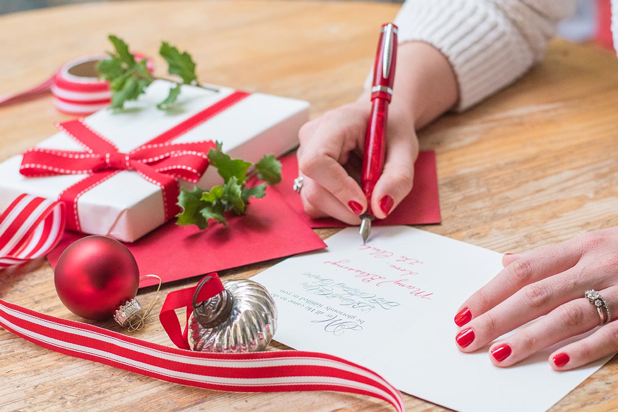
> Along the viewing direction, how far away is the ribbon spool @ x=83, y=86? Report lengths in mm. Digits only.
796
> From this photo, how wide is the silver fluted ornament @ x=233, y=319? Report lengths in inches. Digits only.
1.8
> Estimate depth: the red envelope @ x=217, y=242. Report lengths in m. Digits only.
0.612
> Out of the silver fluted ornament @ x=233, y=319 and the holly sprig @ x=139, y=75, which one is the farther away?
holly sprig
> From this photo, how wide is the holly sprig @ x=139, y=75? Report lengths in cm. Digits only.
4.9
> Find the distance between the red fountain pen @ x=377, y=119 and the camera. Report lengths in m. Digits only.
0.650
